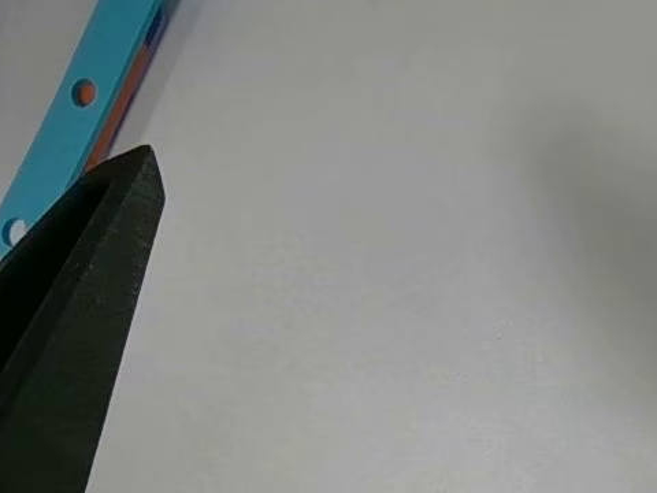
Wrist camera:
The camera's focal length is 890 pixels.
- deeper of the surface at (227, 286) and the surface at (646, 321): surface at (227, 286)
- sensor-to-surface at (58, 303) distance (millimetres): 96
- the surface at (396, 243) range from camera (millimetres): 260
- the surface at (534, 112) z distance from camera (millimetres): 247
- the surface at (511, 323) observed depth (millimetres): 245
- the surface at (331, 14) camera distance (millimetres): 274
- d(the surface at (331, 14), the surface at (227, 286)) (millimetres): 90
